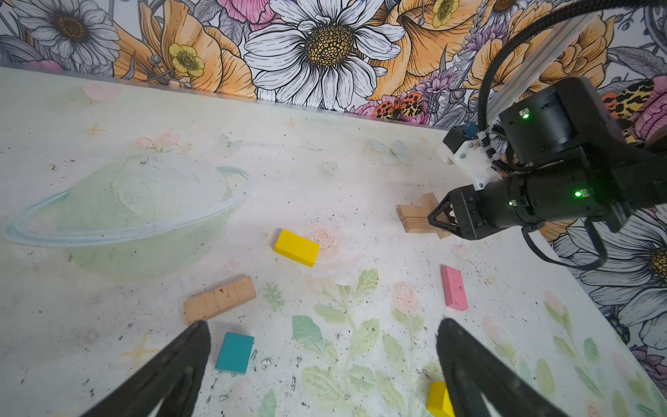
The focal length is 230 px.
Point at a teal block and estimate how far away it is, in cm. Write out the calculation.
Position in the image: (234, 352)
Edges: (220, 349), (249, 357)
Span in pixels = sqrt((249 - 220)**2 + (357 - 349)**2) = 30 px
True span ~ 3.0 cm
Distance from the camera = focal length * true span / span in pixels = 230 * 3.0 / 30 = 23.0 cm
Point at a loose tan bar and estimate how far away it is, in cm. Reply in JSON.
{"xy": [219, 299], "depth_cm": 27.2}
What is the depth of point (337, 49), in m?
0.511
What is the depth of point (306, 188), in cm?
42.5
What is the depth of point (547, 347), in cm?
39.0
